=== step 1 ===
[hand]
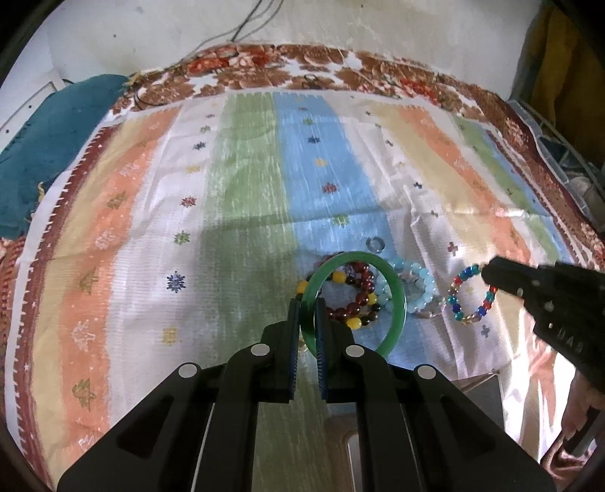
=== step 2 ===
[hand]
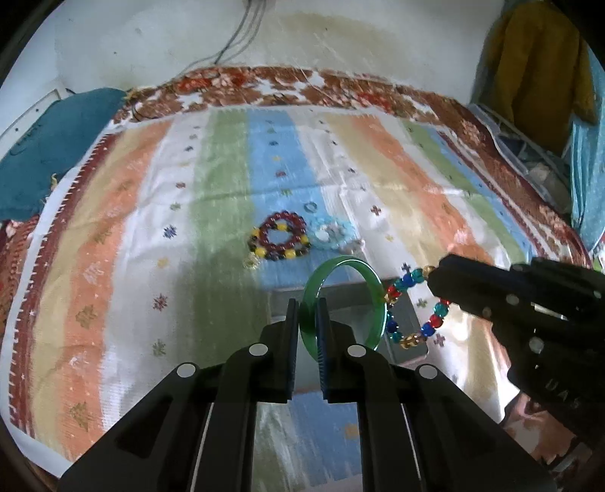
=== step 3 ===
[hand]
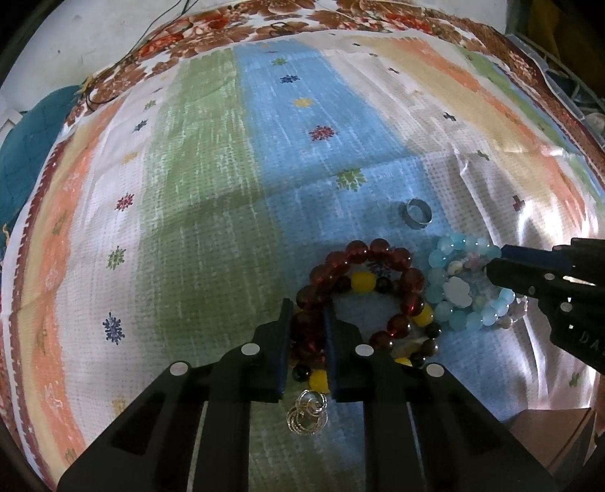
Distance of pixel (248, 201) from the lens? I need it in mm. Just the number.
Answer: 151
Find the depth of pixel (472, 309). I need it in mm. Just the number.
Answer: 112
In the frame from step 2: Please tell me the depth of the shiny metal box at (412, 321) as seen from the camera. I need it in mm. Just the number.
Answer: 213
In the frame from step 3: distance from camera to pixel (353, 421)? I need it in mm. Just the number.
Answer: 95
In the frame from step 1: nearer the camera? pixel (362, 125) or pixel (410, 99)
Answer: pixel (362, 125)
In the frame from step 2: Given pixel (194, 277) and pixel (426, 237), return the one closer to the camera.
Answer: pixel (194, 277)
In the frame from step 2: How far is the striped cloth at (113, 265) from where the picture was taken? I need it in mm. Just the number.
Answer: 248
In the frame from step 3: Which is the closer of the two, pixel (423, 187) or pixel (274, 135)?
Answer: pixel (423, 187)
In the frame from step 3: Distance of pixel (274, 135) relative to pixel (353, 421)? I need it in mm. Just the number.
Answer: 207
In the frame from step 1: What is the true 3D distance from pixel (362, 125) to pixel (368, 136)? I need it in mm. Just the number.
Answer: 40
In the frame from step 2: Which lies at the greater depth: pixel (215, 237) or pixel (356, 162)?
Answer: pixel (356, 162)
